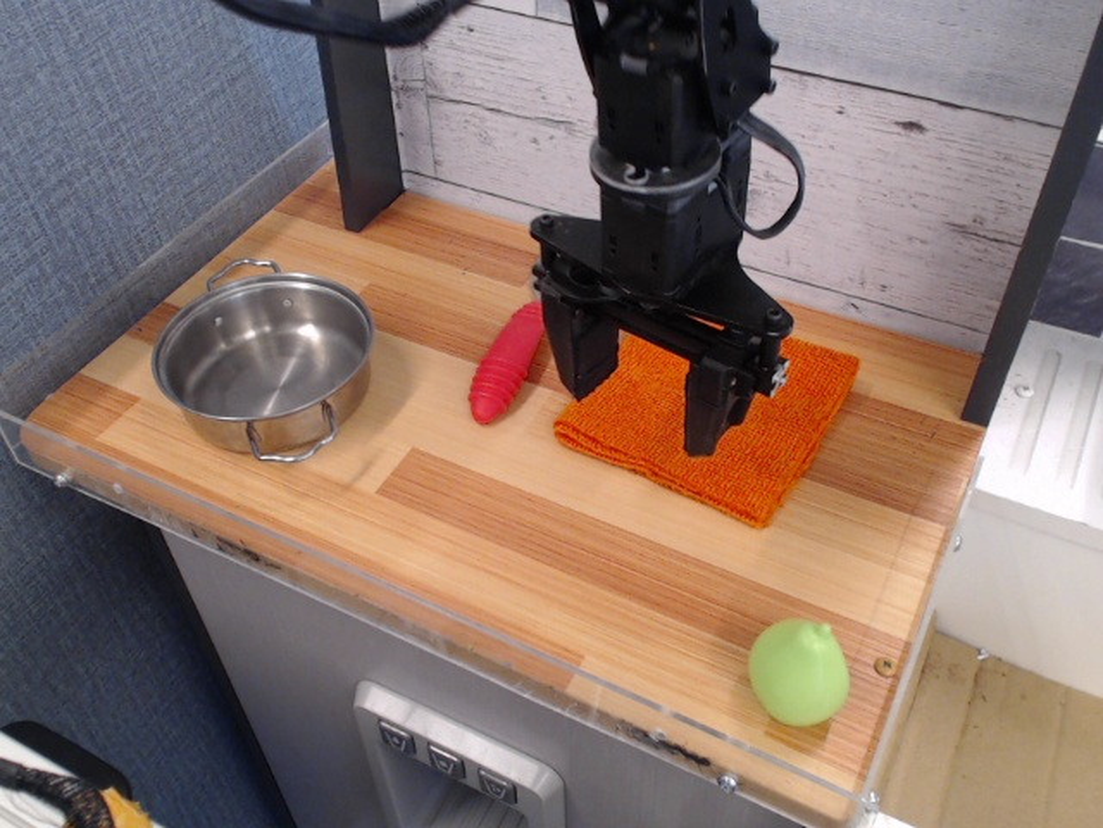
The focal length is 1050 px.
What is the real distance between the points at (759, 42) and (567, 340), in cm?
12.5
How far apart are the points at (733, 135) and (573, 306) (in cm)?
8.2
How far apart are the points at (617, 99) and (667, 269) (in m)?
0.056
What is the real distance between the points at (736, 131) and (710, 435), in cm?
10.0
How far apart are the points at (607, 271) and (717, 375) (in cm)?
5.1
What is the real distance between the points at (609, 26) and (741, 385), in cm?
12.0
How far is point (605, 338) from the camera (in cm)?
39.9
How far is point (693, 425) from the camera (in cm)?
36.1
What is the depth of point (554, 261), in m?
0.380
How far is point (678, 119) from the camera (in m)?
0.295
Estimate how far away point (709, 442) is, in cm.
36.2
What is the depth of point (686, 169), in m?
0.309
